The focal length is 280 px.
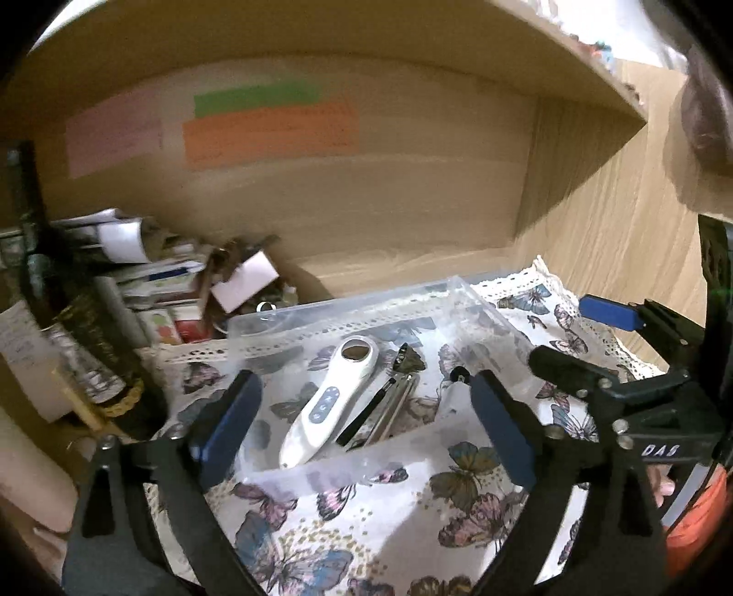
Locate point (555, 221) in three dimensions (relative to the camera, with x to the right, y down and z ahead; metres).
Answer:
(0.316, -0.125, 0.381)

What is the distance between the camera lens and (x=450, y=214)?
414 millimetres

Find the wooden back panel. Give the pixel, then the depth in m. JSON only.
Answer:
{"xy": [366, 206], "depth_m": 0.363}

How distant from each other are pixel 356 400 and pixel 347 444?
50mm

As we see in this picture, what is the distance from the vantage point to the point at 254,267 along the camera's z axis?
28.0cm

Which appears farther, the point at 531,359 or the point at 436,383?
the point at 436,383

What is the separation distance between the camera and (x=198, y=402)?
0.231 metres

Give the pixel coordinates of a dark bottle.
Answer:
(86, 330)

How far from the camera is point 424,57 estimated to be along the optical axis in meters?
0.237

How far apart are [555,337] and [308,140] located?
420 mm

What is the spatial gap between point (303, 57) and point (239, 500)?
43.6 centimetres

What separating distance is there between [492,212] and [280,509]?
0.504m

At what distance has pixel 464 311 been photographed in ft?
1.072

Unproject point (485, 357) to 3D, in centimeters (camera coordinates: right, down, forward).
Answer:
(14.5, 7.4, 31.4)

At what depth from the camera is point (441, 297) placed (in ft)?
1.214

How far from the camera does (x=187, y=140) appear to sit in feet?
0.760

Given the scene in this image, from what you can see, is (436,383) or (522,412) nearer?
(522,412)

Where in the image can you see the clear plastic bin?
[366,321]

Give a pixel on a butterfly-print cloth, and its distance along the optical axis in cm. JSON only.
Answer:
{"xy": [389, 518], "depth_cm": 16.8}

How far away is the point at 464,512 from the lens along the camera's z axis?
16.9 cm

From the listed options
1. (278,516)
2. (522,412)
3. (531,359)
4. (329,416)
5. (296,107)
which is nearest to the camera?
(522,412)
